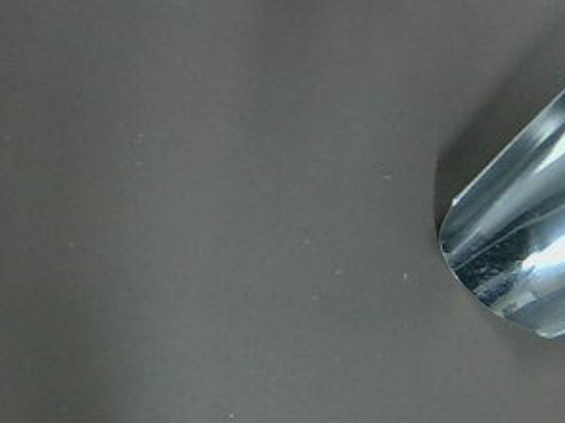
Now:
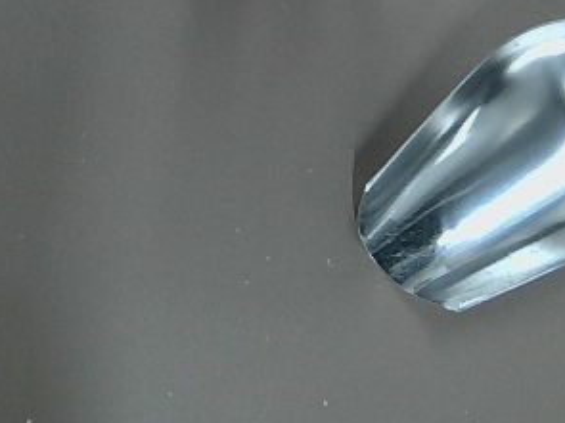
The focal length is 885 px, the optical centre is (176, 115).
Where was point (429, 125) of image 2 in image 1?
[528, 133]
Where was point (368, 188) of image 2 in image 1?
[456, 202]
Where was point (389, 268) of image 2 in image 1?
[474, 287]
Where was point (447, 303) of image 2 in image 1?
[539, 328]
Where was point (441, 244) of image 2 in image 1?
[534, 263]
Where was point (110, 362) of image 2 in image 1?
[167, 381]
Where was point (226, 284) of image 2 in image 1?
[294, 300]
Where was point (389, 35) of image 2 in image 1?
[479, 28]
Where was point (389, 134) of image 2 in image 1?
[476, 139]
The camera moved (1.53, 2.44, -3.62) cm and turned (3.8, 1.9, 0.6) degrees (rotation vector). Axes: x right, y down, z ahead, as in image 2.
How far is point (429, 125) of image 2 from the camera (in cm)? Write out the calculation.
Same point in image 1: (528, 133)
Lens distortion: small
Without the rotation = (528, 133) rotated by (-3.8, -1.9, -0.6) degrees = (496, 188)
Parallax in x = 496 - 429 = 67 px
Pixels from centre = 496 - 176 = 320 px
Depth = (focal length * move right - pixels from centre * move ahead) / parallax = (885 * 1.53 - 320 * (-3.62)) / 67 = (1354.05 - (-1158.4)) / 67 = 2512.45 / 67 = 37.5 cm
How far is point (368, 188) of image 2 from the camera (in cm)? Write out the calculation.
Same point in image 1: (456, 202)
Lens distortion: small
Without the rotation = (456, 202) rotated by (-3.8, -1.9, -0.6) degrees = (427, 258)
Parallax in y = 258 - 188 = 70 px
Pixels from centre = 258 - 115 = 143 px
Depth = (focal length * move down - pixels from centre * move ahead) / parallax = (885 * 2.44 - 143 * (-3.62)) / 70 = (2159.4 - (-517.66)) / 70 = 2677.06 / 70 = 38.2 cm
